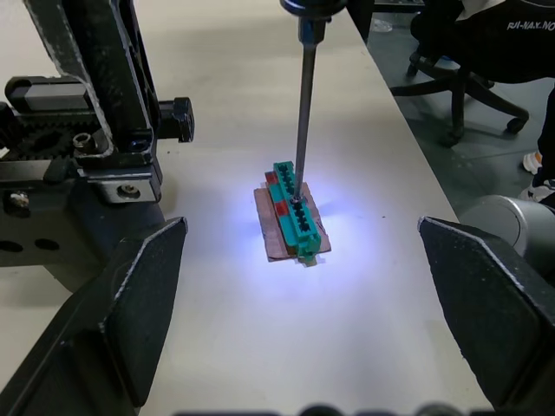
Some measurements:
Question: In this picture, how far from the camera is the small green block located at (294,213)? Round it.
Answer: 15 centimetres

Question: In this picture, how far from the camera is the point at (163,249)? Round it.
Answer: 9 centimetres

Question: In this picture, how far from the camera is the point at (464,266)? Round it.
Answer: 8 centimetres

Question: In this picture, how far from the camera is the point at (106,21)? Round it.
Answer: 7 centimetres

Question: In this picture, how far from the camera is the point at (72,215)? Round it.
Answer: 8 centimetres

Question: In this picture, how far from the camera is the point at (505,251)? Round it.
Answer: 7 centimetres

